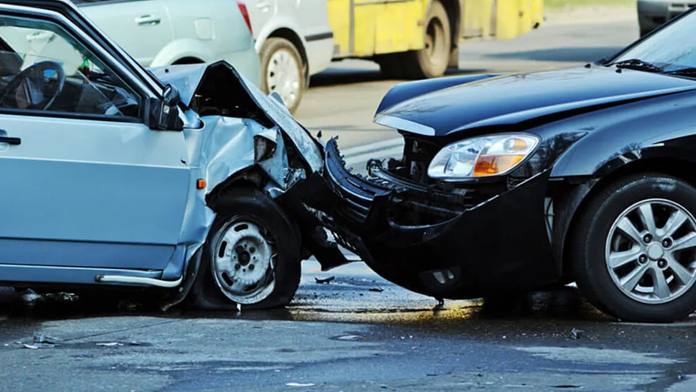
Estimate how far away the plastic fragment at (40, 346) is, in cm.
1160.2
